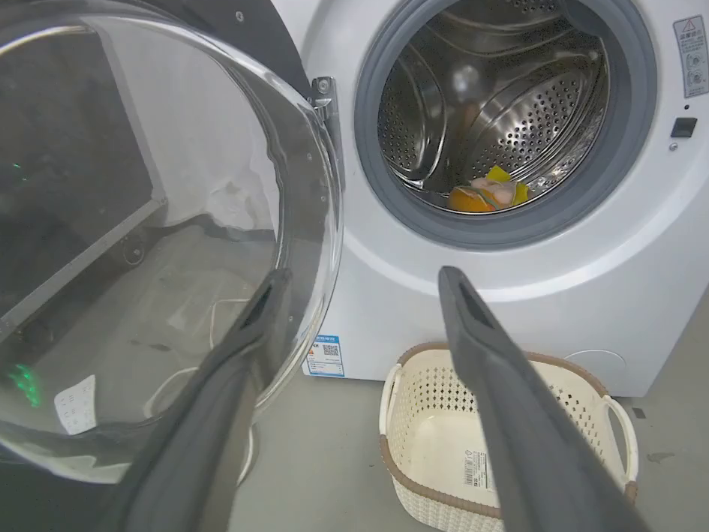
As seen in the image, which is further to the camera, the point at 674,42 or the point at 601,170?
the point at 601,170

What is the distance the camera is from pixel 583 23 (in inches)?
13.73

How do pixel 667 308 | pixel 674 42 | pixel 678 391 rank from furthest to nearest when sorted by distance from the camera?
pixel 678 391 > pixel 667 308 > pixel 674 42

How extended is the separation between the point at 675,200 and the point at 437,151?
19.16 inches

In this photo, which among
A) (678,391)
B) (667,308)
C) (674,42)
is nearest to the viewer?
(674,42)

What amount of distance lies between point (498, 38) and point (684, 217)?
18.36 inches

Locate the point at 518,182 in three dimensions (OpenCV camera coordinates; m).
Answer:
(0.326, -0.165, 0.709)

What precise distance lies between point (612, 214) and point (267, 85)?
0.442 metres

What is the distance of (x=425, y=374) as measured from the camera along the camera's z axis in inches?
23.86

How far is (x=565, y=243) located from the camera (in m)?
0.481

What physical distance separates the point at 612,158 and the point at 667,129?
61 mm

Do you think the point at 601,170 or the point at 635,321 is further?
the point at 635,321

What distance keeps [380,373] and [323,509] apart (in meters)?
0.228

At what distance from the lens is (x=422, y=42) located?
68.7 centimetres

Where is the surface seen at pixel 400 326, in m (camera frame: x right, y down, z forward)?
(0.075, 0.100, 0.599)

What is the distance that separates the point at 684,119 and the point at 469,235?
0.894 feet

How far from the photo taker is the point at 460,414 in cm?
63.3

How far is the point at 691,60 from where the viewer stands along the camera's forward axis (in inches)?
13.37

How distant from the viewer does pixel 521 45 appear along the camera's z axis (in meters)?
0.658

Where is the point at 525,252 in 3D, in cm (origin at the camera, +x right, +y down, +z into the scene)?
(23.8, -1.8, 49.9)

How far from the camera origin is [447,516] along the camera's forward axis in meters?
0.435

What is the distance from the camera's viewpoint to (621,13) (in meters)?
0.329

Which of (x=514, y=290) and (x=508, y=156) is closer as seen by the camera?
(x=514, y=290)
